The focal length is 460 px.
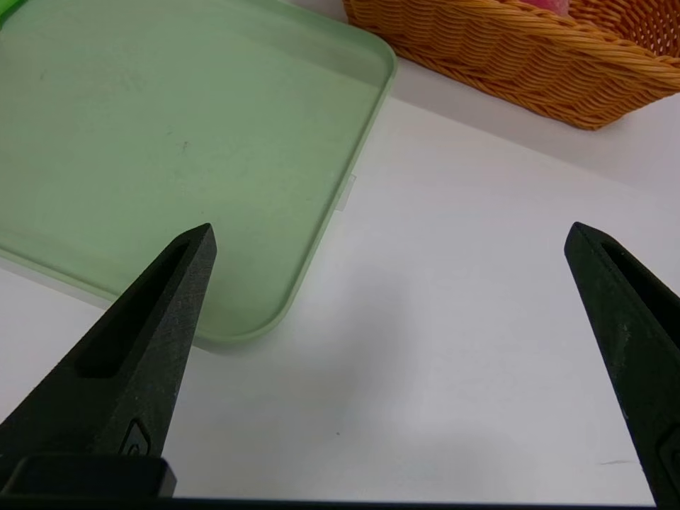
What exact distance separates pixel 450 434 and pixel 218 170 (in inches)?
8.27

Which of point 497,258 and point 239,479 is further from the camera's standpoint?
point 497,258

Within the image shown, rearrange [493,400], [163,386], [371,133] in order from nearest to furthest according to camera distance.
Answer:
[163,386], [493,400], [371,133]

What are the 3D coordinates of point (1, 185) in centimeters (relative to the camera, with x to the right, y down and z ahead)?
(-19.9, -4.1, 27.3)

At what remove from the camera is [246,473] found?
22.1cm

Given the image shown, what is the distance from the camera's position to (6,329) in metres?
0.24

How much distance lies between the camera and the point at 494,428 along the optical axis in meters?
0.24

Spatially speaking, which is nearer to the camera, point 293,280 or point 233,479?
point 233,479

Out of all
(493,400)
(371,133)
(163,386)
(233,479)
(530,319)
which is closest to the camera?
(163,386)

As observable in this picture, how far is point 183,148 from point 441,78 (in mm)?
209

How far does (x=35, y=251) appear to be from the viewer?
0.26 metres

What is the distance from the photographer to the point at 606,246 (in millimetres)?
103

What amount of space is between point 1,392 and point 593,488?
304 mm

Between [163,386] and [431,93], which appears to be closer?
[163,386]

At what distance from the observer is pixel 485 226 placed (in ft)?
1.00

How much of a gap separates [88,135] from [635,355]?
0.32 m

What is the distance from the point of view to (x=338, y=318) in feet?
0.86

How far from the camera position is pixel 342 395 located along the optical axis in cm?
24.3

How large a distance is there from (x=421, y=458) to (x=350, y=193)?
165 millimetres

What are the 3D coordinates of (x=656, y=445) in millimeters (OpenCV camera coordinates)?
(54, 33, 77)

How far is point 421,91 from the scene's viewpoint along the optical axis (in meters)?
0.36

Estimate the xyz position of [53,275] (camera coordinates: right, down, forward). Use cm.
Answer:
(-15.7, 1.1, 25.3)

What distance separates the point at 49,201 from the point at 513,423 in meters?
0.29
